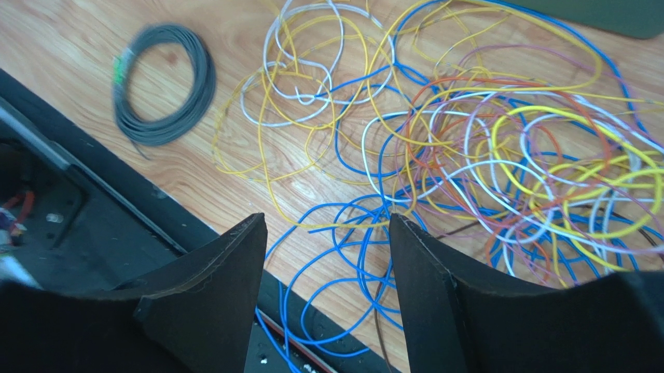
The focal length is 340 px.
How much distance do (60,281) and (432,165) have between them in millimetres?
374

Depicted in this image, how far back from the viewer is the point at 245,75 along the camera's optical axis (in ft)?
1.011

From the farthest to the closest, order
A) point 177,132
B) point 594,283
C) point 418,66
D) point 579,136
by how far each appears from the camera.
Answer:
point 177,132
point 418,66
point 579,136
point 594,283

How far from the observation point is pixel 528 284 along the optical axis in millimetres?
72

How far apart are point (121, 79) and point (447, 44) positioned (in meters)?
0.317

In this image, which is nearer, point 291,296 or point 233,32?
point 291,296

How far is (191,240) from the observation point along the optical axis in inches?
12.47

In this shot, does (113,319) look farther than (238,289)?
No

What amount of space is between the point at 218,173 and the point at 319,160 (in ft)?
0.319

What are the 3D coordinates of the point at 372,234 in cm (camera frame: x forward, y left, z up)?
(25.6, -3.4, -3.8)

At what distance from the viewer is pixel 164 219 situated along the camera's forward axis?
12.97 inches

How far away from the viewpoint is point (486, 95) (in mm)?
232

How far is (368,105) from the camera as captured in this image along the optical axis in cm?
27.0

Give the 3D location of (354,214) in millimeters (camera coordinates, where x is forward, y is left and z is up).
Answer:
(262, -20, -23)

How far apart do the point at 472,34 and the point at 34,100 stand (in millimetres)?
483

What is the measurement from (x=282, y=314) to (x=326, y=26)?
0.247 meters

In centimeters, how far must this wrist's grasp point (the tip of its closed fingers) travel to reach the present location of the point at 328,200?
12.1

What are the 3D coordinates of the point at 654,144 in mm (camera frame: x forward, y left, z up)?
(186, -183, 23)

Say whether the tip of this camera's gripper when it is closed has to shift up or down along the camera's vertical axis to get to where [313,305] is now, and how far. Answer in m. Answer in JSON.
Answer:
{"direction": "down", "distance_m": 0.078}

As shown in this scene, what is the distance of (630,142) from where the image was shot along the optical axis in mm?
216

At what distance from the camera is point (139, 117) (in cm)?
33.8

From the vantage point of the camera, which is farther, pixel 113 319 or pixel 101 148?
pixel 101 148

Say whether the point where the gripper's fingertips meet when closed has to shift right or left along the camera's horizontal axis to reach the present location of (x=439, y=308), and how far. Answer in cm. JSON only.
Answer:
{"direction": "right", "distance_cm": 2.7}

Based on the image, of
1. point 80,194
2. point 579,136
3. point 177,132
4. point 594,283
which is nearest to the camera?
point 594,283

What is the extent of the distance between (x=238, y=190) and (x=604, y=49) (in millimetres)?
294

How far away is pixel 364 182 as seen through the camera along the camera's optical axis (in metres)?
0.263

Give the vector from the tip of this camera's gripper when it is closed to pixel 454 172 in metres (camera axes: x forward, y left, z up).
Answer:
(0.076, -0.086, 0.026)
